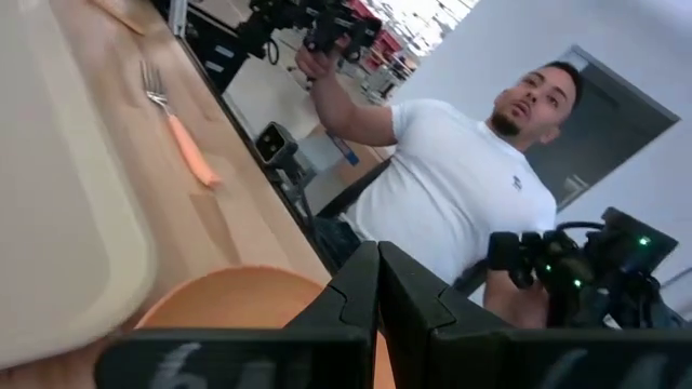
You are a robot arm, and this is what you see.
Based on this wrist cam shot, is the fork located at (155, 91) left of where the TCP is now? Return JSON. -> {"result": true}
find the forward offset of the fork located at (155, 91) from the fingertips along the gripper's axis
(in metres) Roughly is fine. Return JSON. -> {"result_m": 0.35}
